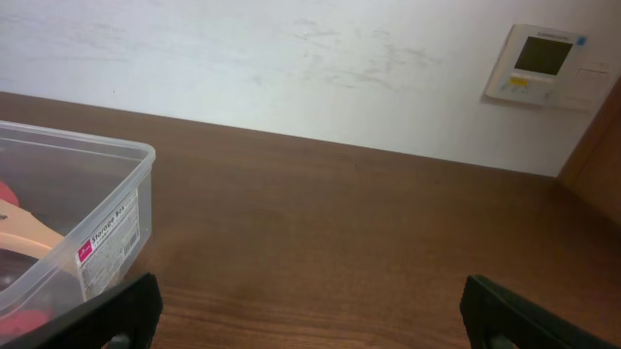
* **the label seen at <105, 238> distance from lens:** 23.0 centimetres
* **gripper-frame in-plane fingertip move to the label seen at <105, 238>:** left 15.0 centimetres / down 6.8 centimetres
